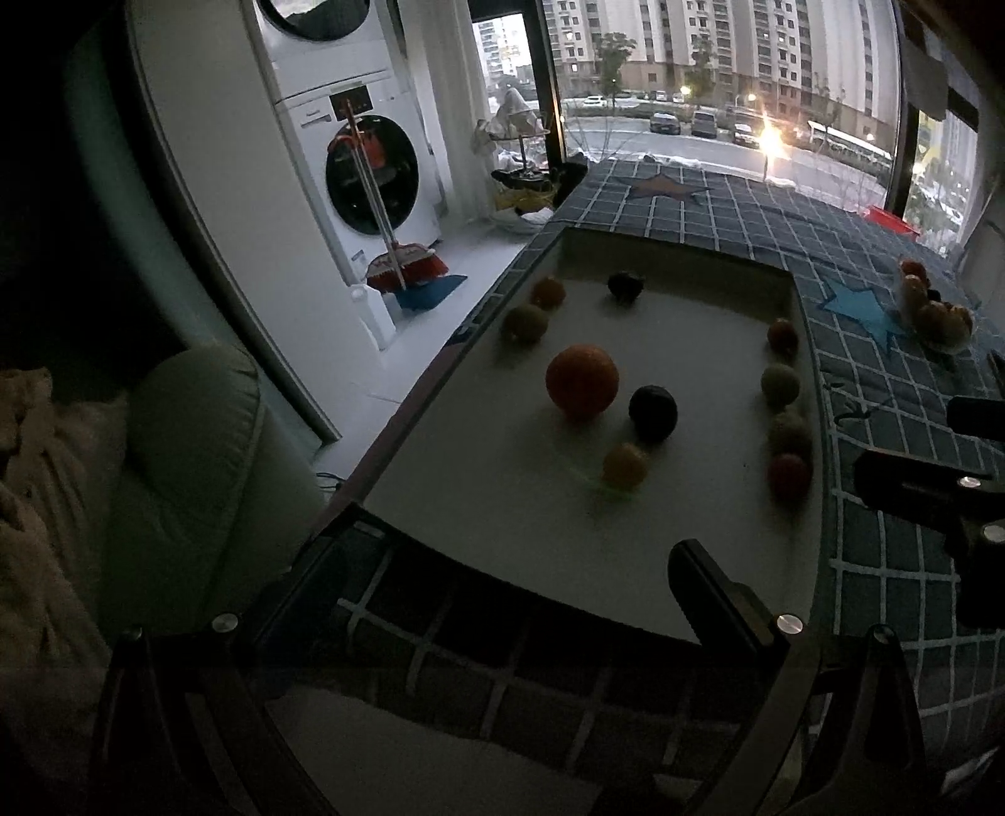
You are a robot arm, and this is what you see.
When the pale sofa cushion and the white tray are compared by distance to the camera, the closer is the white tray.
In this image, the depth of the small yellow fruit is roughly 17.4 cm.
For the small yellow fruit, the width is 2.1 cm.
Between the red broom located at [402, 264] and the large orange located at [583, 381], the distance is 116.3 cm.
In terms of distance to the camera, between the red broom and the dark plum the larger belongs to the red broom.
